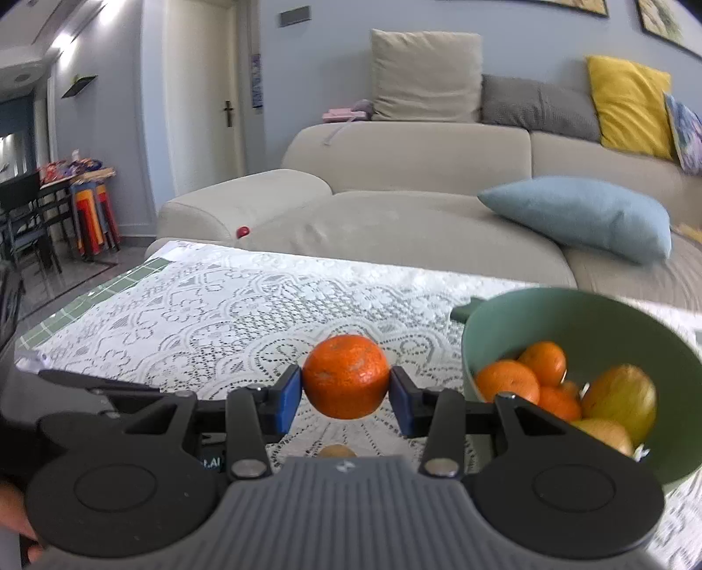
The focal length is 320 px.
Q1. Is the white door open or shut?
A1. Shut

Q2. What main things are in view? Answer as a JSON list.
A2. ["gripper", "orange fruit", "green bowl with fruit", "lace tablecloth", "sofa", "pillows", "door", "stools", "chair", "wall pictures"]

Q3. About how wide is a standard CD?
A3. About 12 cm

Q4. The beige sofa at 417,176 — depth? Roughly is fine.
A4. 112 centimetres

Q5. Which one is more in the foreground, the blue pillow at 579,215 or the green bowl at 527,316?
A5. The green bowl

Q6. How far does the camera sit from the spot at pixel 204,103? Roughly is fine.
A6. 224 centimetres

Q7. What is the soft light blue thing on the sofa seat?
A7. It is a light blue pillow.

